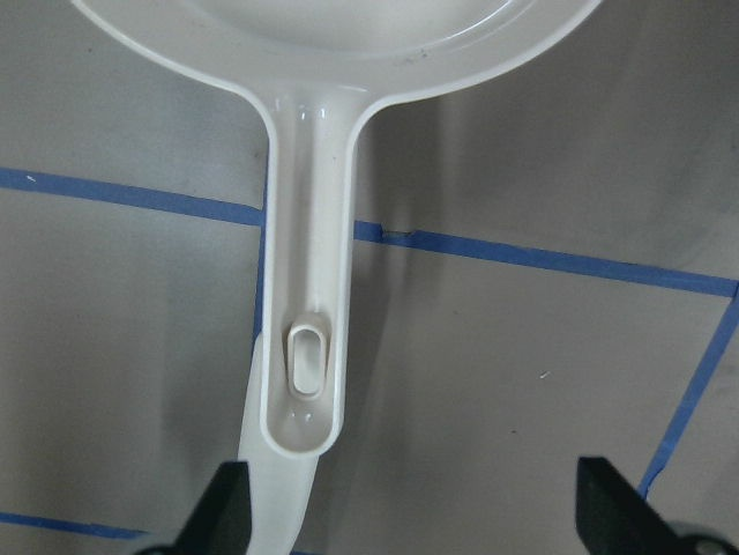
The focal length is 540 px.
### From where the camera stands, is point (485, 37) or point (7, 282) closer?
Point (485, 37).

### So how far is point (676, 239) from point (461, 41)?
5.7 in.

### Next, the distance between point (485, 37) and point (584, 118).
2.6 in.

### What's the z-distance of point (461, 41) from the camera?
8.6 in.

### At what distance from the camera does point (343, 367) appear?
8.0 in.

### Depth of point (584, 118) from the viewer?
9.5 in.

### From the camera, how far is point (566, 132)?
9.6 in.

